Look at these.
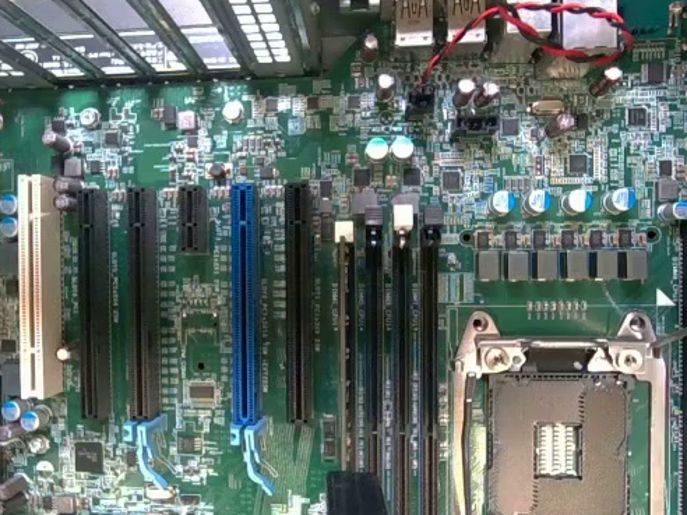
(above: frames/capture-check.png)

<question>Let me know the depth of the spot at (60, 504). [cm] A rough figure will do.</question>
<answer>About 21 cm</answer>
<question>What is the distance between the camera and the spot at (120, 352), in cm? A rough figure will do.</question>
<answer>About 21 cm</answer>
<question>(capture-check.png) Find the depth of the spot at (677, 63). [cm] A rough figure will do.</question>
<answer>About 21 cm</answer>
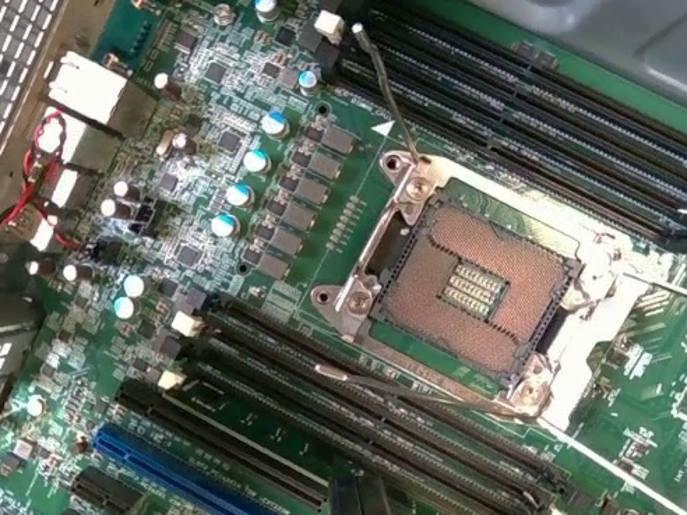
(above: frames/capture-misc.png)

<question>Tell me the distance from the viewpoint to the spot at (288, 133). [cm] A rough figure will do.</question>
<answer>About 21 cm</answer>
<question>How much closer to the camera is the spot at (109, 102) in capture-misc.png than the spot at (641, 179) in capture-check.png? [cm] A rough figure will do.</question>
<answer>3 cm</answer>
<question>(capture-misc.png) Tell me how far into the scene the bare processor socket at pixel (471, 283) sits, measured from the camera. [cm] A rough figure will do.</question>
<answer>About 21 cm</answer>
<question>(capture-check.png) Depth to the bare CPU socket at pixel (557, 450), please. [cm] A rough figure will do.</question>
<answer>About 21 cm</answer>
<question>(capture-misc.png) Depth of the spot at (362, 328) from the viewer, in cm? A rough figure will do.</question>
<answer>About 21 cm</answer>
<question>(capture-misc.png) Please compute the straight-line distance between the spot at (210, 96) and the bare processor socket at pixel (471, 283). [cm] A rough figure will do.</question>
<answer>About 12 cm</answer>
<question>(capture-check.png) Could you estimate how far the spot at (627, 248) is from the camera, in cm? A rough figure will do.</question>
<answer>About 21 cm</answer>
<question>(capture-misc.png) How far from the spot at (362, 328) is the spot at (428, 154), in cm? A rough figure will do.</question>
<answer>About 7 cm</answer>
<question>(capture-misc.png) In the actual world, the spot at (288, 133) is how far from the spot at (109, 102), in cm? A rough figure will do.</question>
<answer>About 6 cm</answer>
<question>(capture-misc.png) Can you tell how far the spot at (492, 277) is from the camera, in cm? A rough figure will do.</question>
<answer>About 20 cm</answer>
